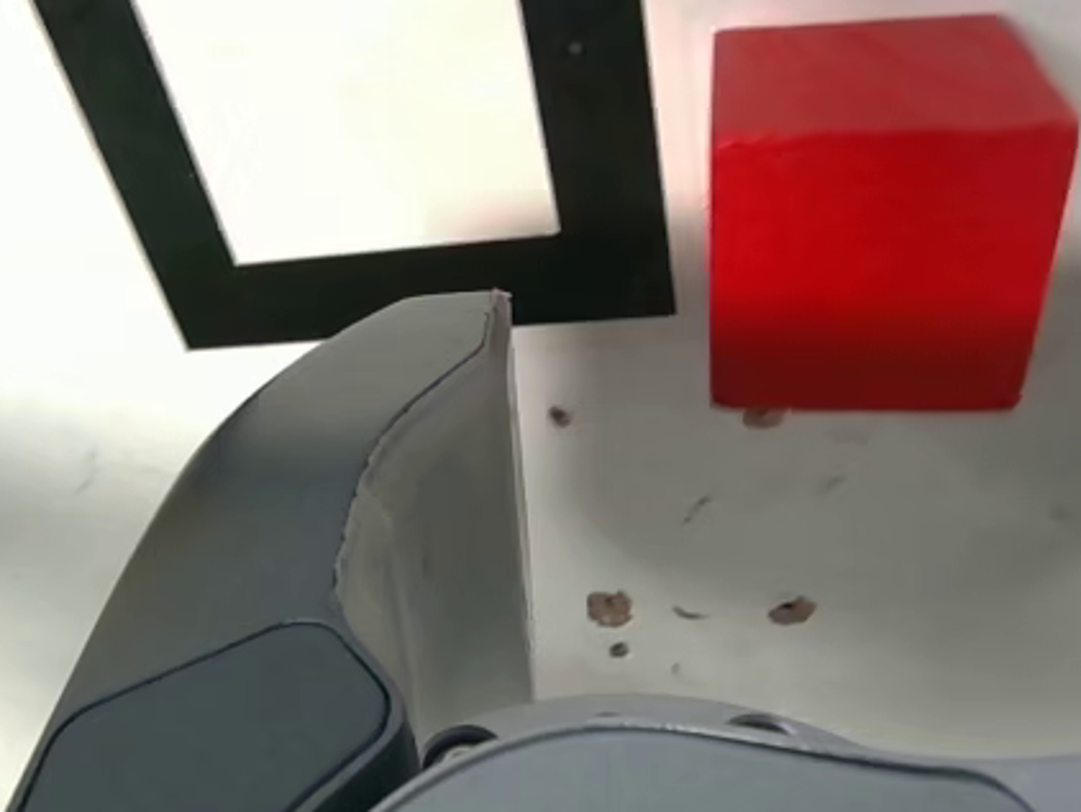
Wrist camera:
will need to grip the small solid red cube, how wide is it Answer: approx. 0.04 metres
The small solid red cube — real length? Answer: approx. 0.05 metres
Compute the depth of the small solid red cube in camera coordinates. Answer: approx. 0.11 metres
